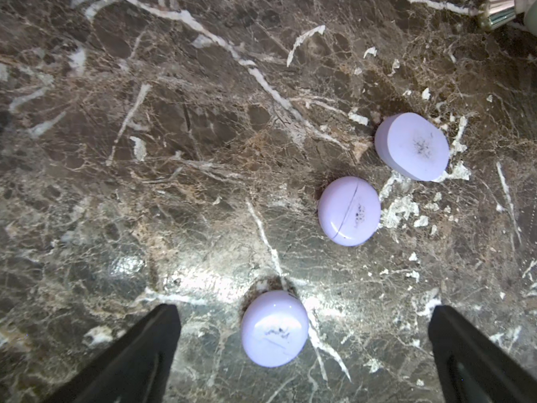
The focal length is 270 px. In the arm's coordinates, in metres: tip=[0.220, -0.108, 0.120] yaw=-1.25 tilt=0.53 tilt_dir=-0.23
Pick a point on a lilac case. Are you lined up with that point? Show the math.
Lilac case: at (350, 205)
Spot straight below the gripper: (260, 236)
Offset right in the picture ≈ 0.062 m
Offset up in the picture ≈ 0.023 m
Picture right, in the arm's axes = (cos(yaw), sin(yaw)) = (cos(-1.25), sin(-1.25)) = (0.315, -0.949)
Picture up, in the arm's axes = (-sin(yaw), cos(yaw)) = (0.949, 0.315)
Move = offset right * picture right + offset up * picture up = 0.062 * (0.315, -0.949) + 0.023 * (0.949, 0.315) = (0.041, -0.052) m
Target = tip + move = (0.220, -0.108) + (0.041, -0.052) = (0.261, -0.160) m
Length of the move = sqrt(0.041^2 + (-0.052)^2) = 0.066 m
Lined up (within 0.02 m)? 0.066 >= 0.02, so no
